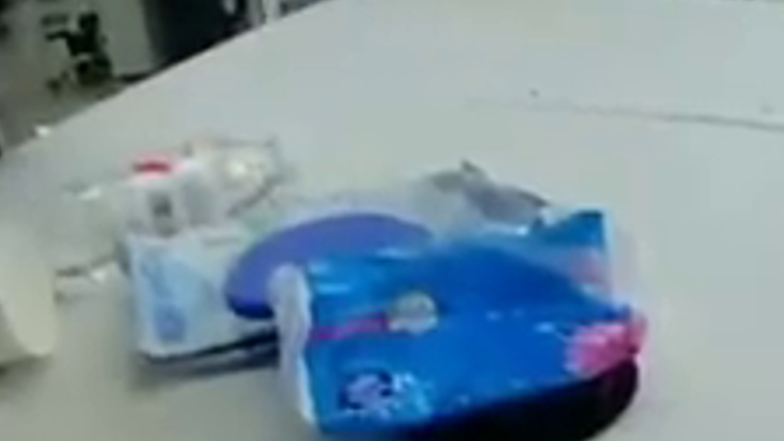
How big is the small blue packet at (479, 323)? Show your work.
Actual size ~ 13.4 cm
Opposite edges: (280, 361), (617, 298)
Size in pixels = sqrt((617 - 280)**2 + (361 - 298)**2) = 343 px
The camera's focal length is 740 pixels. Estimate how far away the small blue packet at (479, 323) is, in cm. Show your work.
Depth = focal length * actual size / size in pixels = 740 * 13.4 / 343 = 28.9 cm
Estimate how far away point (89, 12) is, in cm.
431.6
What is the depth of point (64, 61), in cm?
460.4
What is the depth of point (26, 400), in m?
0.326
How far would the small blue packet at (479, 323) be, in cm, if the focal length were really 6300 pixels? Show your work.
Depth = focal length * actual size / size in pixels = 6300 * 13.4 / 343 = 246.1 cm
